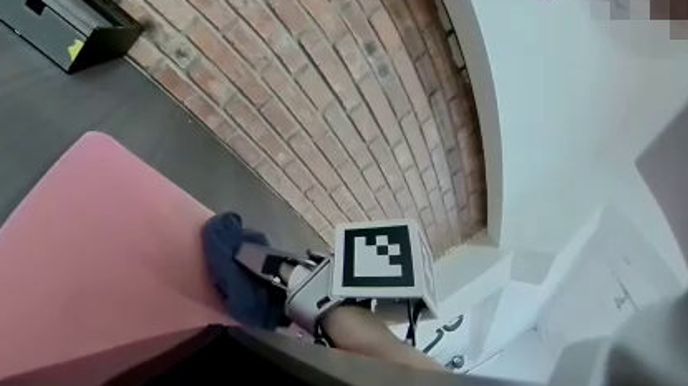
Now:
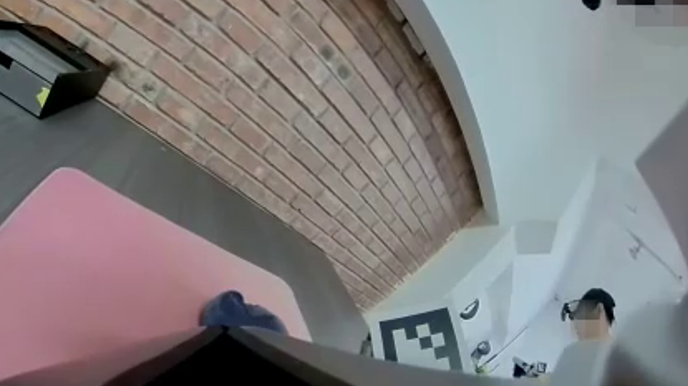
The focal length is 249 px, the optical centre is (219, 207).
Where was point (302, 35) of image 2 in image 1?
[349, 26]
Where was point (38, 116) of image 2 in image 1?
[67, 71]
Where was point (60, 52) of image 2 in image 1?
[94, 2]
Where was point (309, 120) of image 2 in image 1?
[340, 113]
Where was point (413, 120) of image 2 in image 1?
[440, 130]
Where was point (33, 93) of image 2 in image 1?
[65, 45]
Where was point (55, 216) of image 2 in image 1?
[84, 186]
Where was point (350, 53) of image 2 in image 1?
[393, 53]
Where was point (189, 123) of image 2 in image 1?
[219, 97]
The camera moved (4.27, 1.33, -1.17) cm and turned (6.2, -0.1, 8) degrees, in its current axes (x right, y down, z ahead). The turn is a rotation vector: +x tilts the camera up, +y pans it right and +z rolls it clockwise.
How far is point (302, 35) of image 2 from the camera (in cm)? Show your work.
Match in image 1: (349, 26)
Lens distortion: too large to triangulate
Depth: about 52.6 cm
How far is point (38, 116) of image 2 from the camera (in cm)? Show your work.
Match in image 1: (67, 71)
Lens distortion: too large to triangulate
Depth: about 32.8 cm
